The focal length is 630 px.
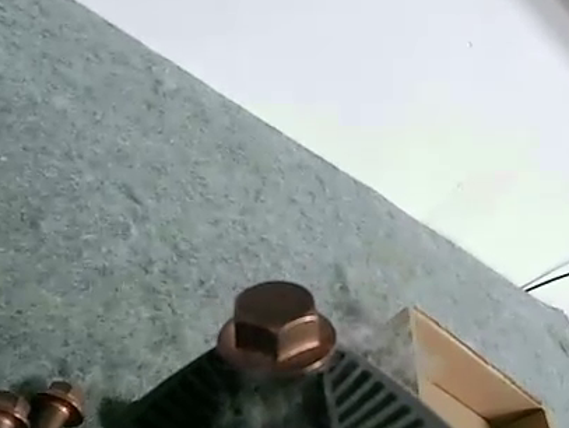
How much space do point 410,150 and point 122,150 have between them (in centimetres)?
30.4

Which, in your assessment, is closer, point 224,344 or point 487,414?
point 224,344

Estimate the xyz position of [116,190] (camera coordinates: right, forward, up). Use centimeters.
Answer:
(-8.7, 33.2, 1.2)

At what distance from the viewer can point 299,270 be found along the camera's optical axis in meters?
0.406

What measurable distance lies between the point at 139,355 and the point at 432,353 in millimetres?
229

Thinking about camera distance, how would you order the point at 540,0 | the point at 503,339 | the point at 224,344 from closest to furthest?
the point at 224,344 → the point at 540,0 → the point at 503,339

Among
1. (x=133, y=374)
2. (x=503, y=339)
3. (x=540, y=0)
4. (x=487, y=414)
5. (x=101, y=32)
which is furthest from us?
(x=503, y=339)

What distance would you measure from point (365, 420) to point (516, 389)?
38.7cm

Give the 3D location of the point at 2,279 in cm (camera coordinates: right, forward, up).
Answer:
(-11.2, 25.2, -2.6)

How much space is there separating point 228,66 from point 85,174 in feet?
0.643

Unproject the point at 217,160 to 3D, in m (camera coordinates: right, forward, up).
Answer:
(-0.044, 0.420, 0.035)

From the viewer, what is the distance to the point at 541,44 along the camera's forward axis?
0.522 meters

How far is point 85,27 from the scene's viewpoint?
0.408 m

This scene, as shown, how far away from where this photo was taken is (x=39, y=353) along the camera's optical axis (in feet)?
0.795

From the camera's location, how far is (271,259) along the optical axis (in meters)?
0.391

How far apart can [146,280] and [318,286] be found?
13.8 cm

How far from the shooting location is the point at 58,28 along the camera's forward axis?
38.6cm

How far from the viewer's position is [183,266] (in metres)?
0.331

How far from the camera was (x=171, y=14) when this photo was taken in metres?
0.451

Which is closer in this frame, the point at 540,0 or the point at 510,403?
the point at 510,403

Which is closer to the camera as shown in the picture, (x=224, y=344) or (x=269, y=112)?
(x=224, y=344)

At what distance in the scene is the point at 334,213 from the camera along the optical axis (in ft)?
1.609

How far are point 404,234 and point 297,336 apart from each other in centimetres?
46.6
